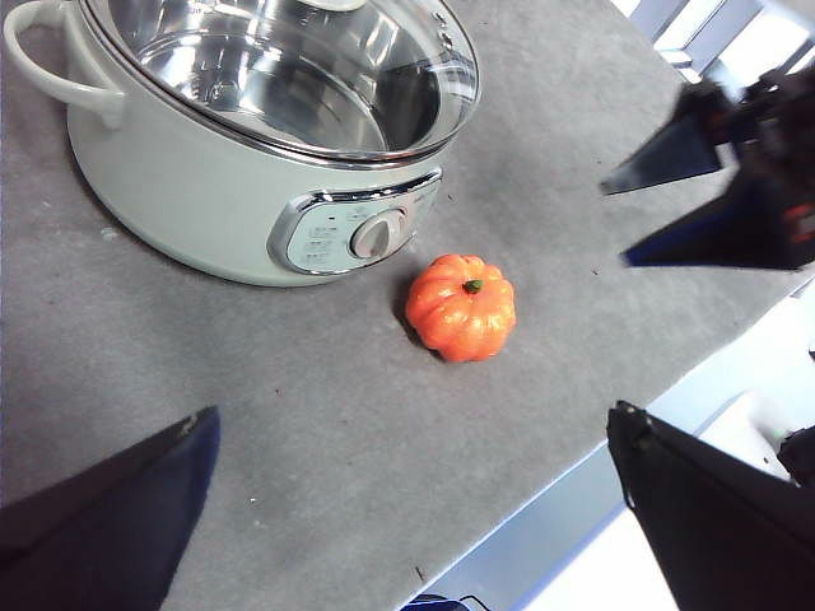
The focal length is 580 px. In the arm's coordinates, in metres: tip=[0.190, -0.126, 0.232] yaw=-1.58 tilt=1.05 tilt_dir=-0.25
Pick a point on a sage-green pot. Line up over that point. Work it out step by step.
Sage-green pot: at (167, 191)
Where the gripper would land: (247, 603)
Gap right in the image ≈ -0.092 m
Gap up in the image ≈ 0.191 m
Image right, in the arm's axes = (cos(yaw), sin(yaw)) = (cos(-1.58), sin(-1.58)) = (-0.009, -1.000)
Image up, in the arm's axes = (-sin(yaw), cos(yaw)) = (1.000, -0.009)
Move = gap right × image right + gap up × image up = -0.092 × (-0.009, -1.000) + 0.191 × (1.000, -0.009) = (0.192, 0.090) m
New position = tip + move = (0.190, -0.126) + (0.192, 0.090) = (0.382, -0.036) m
Distance to move = √(0.192² + 0.090²) = 0.212 m
Lined up before the move (within 0.02 m)? 0.212 ≥ 0.02, so no
